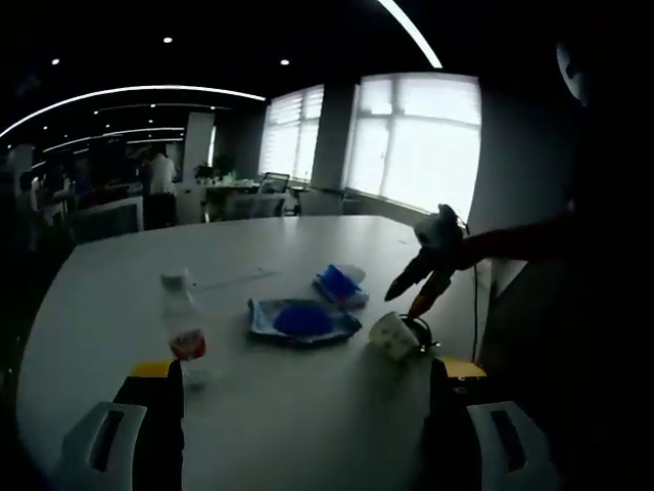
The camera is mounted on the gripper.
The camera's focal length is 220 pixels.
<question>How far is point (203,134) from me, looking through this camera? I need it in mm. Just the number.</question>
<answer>4020</answer>
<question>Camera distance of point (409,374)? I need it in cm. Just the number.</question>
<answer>31.9</answer>
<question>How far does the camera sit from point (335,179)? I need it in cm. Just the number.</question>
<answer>292.8</answer>
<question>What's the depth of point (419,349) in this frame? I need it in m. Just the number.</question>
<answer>0.379</answer>
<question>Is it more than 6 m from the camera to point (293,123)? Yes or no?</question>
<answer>No</answer>
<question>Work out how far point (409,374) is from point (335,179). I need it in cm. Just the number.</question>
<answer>292.7</answer>
